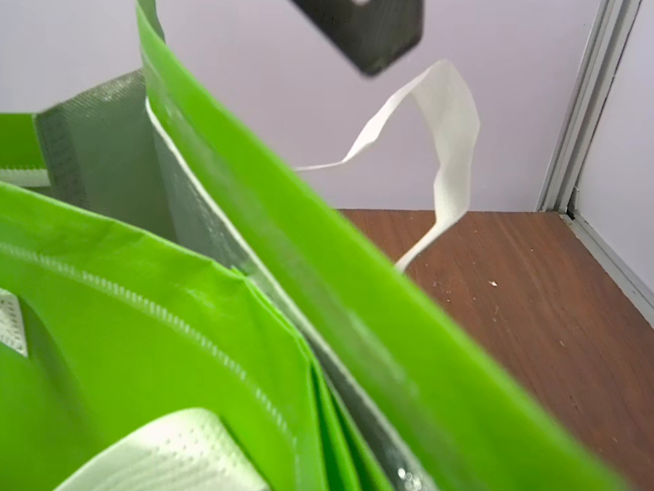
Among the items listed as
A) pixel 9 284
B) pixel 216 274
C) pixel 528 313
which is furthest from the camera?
pixel 528 313

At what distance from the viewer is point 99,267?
106mm

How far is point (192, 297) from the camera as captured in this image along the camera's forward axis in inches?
3.89

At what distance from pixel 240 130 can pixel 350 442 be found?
5.4cm

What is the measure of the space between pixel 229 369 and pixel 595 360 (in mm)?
429

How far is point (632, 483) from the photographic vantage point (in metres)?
0.315

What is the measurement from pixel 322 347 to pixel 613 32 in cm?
65.0

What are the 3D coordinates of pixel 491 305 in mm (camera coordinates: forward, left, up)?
(491, -173, -61)

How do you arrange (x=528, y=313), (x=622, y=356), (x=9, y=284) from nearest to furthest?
(x=9, y=284), (x=622, y=356), (x=528, y=313)

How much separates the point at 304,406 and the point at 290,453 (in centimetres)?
1.5

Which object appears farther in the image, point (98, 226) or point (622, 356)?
point (622, 356)

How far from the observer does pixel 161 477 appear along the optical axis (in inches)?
3.76

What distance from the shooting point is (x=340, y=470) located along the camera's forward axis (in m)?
0.068

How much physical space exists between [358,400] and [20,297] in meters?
0.101

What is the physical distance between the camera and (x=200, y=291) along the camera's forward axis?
0.320 ft

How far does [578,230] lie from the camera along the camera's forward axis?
623 mm

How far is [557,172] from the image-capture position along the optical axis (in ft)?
2.153

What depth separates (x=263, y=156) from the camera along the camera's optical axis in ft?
0.259

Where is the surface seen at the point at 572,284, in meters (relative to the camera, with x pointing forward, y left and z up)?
(0.527, -0.274, -0.043)

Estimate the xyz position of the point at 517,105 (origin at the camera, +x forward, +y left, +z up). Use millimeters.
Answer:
(635, -251, 171)

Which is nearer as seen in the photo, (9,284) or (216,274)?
(216,274)

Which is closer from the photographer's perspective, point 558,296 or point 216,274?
point 216,274
